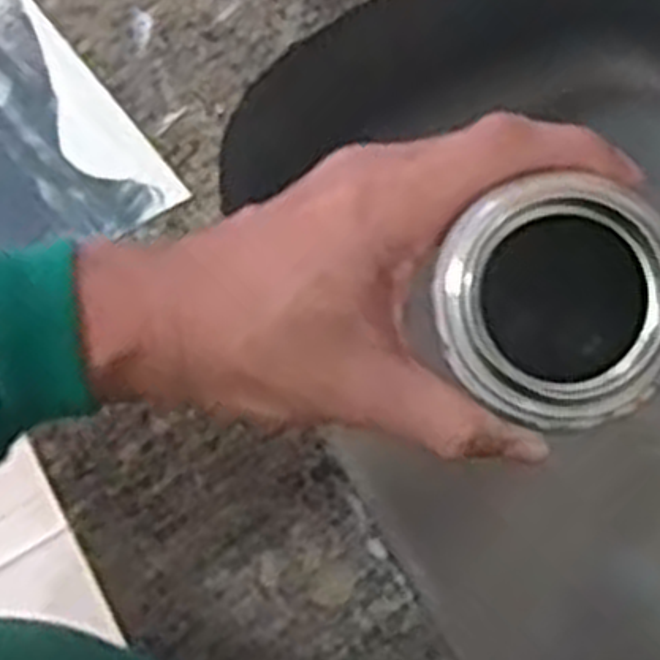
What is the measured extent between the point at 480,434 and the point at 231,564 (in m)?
0.17

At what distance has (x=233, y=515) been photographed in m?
0.54

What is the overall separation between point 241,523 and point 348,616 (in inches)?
2.28

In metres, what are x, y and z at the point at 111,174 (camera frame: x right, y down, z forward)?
(-0.100, -0.072, 0.576)

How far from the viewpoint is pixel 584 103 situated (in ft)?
2.63

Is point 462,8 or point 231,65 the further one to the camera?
point 462,8

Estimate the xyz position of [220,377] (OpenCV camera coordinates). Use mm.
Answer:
(-34, 14, 400)

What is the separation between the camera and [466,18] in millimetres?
781

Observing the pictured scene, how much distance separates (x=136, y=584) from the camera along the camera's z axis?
1.773ft

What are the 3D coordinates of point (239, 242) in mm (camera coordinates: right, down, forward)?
(-29, -28, 403)

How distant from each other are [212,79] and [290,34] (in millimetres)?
44

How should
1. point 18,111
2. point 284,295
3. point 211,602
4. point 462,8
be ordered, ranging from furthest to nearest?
point 462,8, point 18,111, point 211,602, point 284,295

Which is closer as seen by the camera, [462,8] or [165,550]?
[165,550]

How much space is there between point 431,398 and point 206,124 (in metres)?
0.24

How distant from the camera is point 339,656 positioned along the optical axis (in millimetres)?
526

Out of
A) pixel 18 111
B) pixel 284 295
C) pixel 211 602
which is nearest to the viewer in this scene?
pixel 284 295

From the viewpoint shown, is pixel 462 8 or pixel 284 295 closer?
pixel 284 295

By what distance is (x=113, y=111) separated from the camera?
58.7cm

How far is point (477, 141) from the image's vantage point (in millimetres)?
383

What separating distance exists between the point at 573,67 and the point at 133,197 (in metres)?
0.35

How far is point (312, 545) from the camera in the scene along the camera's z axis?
1.757 ft

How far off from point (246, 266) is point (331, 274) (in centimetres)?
2.7

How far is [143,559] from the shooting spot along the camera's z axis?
0.54 m
